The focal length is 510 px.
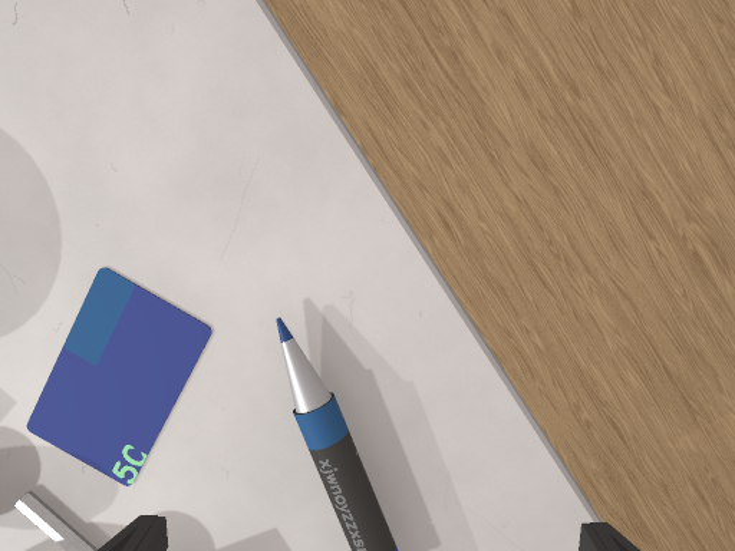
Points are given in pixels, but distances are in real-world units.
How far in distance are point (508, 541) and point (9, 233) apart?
249mm

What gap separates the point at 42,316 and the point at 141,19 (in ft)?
0.425

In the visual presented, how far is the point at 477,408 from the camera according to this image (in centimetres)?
21.0

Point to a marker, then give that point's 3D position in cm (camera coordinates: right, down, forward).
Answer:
(335,452), at (-1.3, 6.9, 19.9)

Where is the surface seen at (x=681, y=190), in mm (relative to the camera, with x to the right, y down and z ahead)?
(631, -172, 1024)

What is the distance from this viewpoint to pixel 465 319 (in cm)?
20.5

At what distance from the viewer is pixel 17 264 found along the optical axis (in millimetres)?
216

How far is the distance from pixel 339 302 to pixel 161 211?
0.081 metres

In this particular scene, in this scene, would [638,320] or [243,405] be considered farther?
[638,320]

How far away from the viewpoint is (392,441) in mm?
215

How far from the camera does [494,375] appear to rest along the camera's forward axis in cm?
20.7

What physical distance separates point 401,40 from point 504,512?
3.235 ft

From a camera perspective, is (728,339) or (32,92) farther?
(728,339)

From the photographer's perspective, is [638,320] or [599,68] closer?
[599,68]

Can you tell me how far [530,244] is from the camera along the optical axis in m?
1.066

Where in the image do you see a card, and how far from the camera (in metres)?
(118, 376), 0.220 metres

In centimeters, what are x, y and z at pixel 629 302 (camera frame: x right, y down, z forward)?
(55.0, 5.6, 106.9)

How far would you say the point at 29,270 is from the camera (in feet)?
0.708

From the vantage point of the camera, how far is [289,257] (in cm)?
20.6
